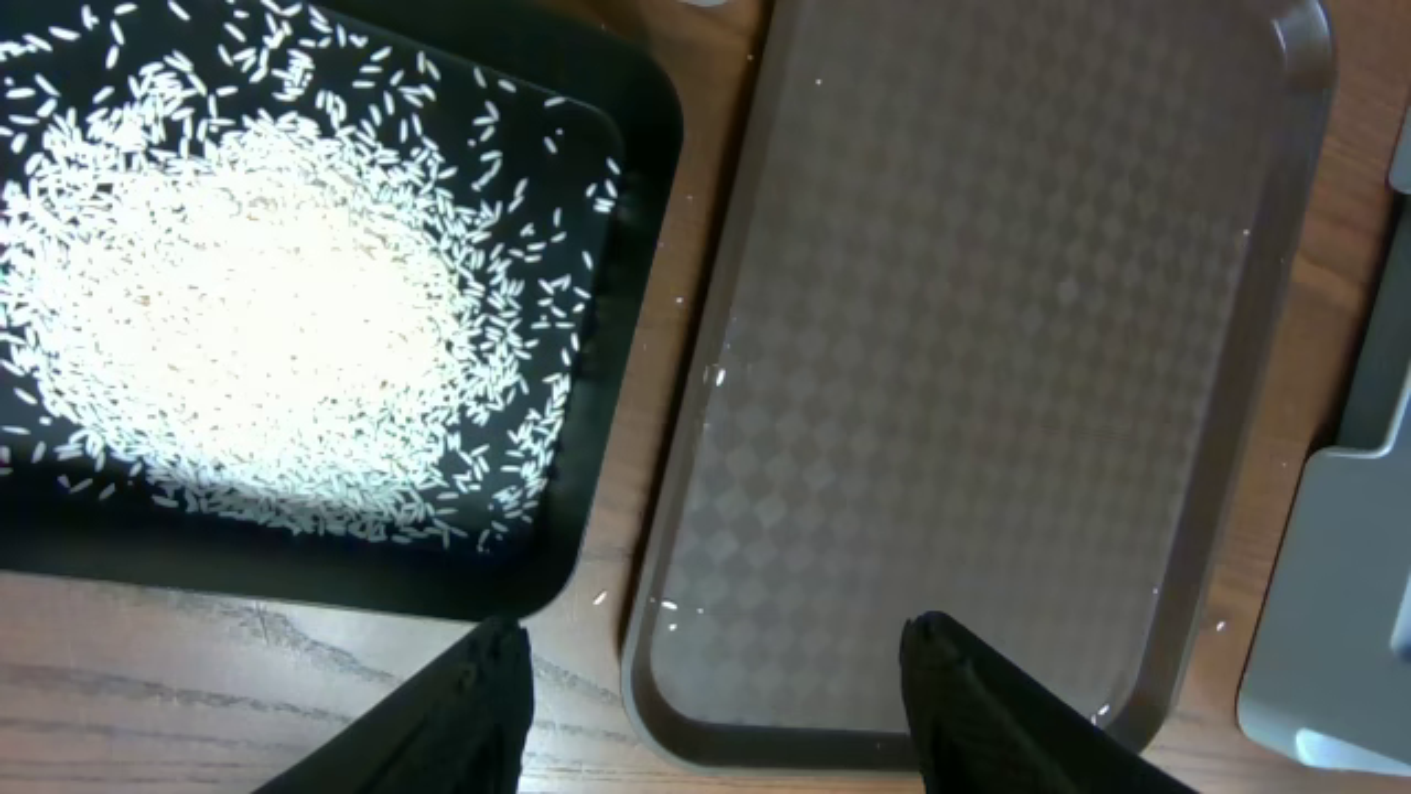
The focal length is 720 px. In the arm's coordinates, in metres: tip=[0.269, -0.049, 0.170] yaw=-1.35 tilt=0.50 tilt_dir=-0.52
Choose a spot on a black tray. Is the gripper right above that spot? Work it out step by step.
Black tray: at (135, 543)
Going straight down, the gripper lands at: (538, 447)
Offset right in the image ≈ -0.120 m
Offset up in the image ≈ -0.021 m
Image right, in the arm's axes = (cos(yaw), sin(yaw)) = (cos(-1.35), sin(-1.35)) = (0.219, -0.976)
Image up, in the arm's axes = (-sin(yaw), cos(yaw)) = (0.976, 0.219)
Move = offset right × image right + offset up × image up = -0.120 × (0.219, -0.976) + (-0.021) × (0.976, 0.219) = (-0.047, 0.113) m
New position = tip + move = (0.269, -0.049) + (-0.047, 0.113) = (0.222, 0.064) m
Length of the move = √((-0.047)² + 0.113²) = 0.122 m
Lined up (within 0.02 m)? 0.122 ≥ 0.02, so no
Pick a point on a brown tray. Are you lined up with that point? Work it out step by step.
Brown tray: at (1026, 164)
Going straight down, the gripper lands at: (538, 447)
Offset right in the image ≈ 0.212 m
Offset up in the image ≈ 0.117 m
Image right, in the arm's axes = (cos(yaw), sin(yaw)) = (cos(-1.35), sin(-1.35)) = (0.219, -0.976)
Image up, in the arm's axes = (-sin(yaw), cos(yaw)) = (0.976, 0.219)
Move = offset right × image right + offset up × image up = 0.212 × (0.219, -0.976) + 0.117 × (0.976, 0.219) = (0.161, -0.181) m
New position = tip + move = (0.269, -0.049) + (0.161, -0.181) = (0.430, -0.230) m
Length of the move = √(0.161² + (-0.181)²) = 0.242 m
Lined up (within 0.02 m)? 0.242 ≥ 0.02, so no
